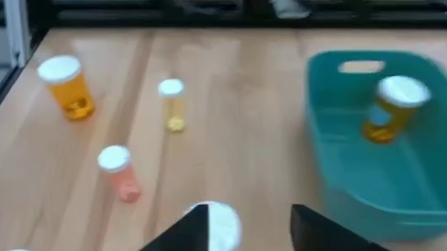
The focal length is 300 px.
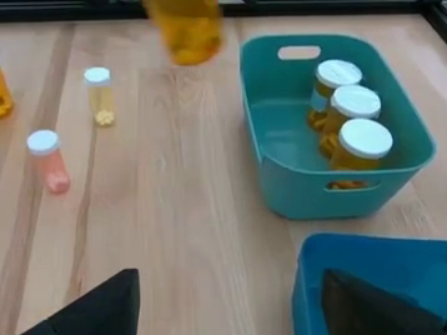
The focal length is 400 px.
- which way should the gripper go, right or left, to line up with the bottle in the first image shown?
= right
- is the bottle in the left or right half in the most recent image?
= left
